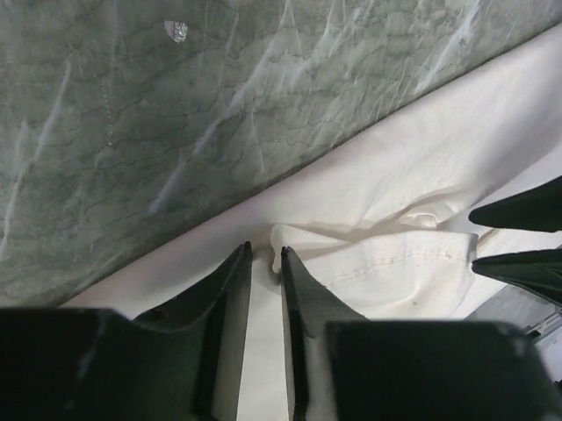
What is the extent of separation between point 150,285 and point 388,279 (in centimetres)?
13.2

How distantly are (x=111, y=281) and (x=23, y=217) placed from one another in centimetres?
3.9

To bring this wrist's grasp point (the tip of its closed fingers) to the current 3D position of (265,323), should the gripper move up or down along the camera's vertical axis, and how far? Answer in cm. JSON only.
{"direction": "down", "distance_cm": 4.4}

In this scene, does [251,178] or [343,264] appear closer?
[251,178]

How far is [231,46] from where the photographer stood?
0.120 m

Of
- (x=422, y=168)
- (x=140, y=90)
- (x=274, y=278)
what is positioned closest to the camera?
(x=140, y=90)

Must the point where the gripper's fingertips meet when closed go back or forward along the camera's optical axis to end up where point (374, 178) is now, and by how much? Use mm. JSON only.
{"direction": "forward", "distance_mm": 25}

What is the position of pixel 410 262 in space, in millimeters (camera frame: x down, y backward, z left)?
(31, -209, -80)

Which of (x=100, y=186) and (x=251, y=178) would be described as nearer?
(x=100, y=186)

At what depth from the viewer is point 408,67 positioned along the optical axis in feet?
0.542

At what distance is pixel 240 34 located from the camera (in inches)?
4.70

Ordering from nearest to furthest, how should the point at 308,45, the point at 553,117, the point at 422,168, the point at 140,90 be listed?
the point at 140,90, the point at 308,45, the point at 422,168, the point at 553,117

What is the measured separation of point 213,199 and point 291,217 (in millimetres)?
38

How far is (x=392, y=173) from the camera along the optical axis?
18.1 cm

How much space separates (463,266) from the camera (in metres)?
0.226

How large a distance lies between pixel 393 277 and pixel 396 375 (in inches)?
7.30

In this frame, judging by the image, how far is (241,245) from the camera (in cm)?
14.5

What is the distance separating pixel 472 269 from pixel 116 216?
0.206 m

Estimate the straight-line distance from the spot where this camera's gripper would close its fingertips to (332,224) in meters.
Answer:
0.047

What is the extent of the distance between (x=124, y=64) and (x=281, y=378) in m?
0.203

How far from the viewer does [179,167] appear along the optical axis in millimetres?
133

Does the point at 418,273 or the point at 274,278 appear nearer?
the point at 274,278

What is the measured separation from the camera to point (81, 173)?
0.116 metres

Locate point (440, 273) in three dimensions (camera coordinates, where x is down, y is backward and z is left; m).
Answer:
(0.040, -0.224, -0.105)

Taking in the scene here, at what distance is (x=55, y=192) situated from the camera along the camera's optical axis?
0.115 meters

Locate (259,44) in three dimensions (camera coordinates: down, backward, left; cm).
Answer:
(-6.1, -12.4, 0.7)

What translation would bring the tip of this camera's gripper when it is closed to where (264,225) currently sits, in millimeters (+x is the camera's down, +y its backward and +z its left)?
(-12, -9, 1)
